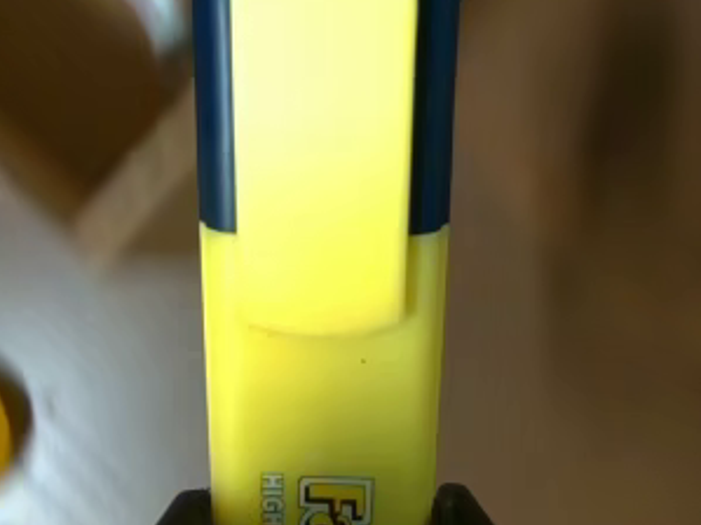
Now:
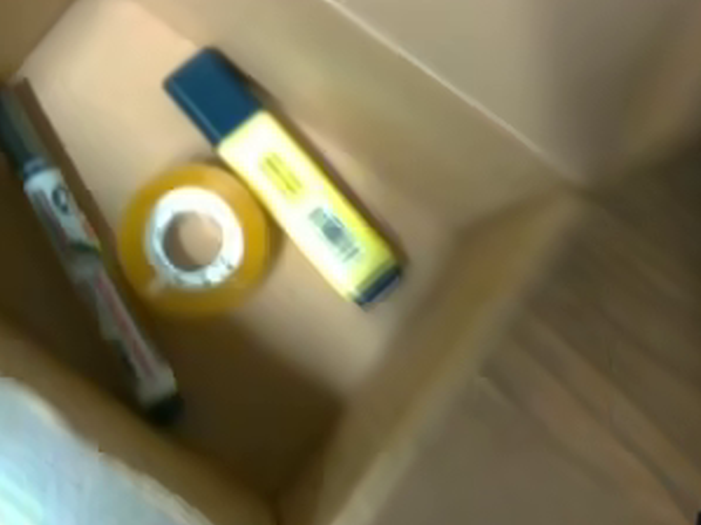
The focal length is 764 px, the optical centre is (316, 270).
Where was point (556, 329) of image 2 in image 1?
[537, 88]
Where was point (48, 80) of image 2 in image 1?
out of view
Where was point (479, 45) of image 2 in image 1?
out of view
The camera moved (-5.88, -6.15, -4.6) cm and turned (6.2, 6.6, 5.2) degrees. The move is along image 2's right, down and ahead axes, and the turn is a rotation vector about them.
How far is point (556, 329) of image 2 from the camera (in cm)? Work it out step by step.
Match in image 1: (537, 88)
Lens distortion: small
With the camera's turn undone = (537, 88) rotated by (-6.2, -6.6, -5.2) degrees = (428, 162)
Shift in y = 162 − 329 = -167 px
Pixels from centre = 162 − 270 = -108 px
Depth = (focal length × move down − pixels from centre × move ahead) ÷ shift = (764 × (-6.15) − (-108) × (-4.6)) ÷ (-167) = (-4698.6 − 496.8) ÷ (-167) = -5195.4 ÷ (-167) = 31.1 cm
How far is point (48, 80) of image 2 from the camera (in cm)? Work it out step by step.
Match in image 1: out of view, so can't triangulate
Estimated depth ≈ 29.8 cm
